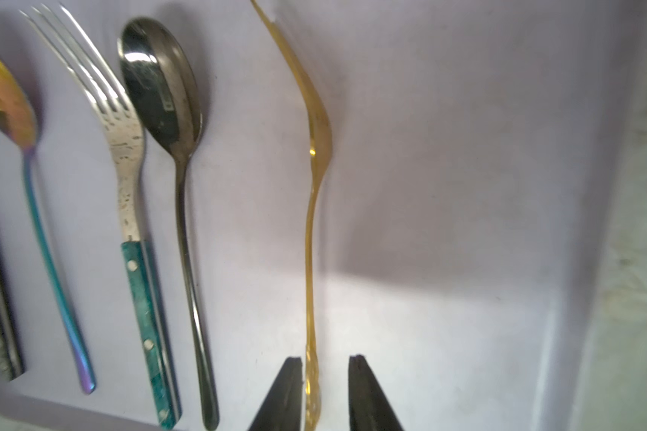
Along its own axes, the gripper should go toward the fork at column 88, row 68 by 13 centimeters to the left and 10 centimeters up.
Aligning the claw with the teal handle at column 136, row 249 in the gripper frame takes 11 centimeters to the left and 1 centimeter up.
The axial distance from the jaws to the fork at column 88, row 68 is 9 centimeters.
The forward offset of the teal handle at column 136, row 249 from the gripper's fingertips along the gripper's axis is 6 centimeters.
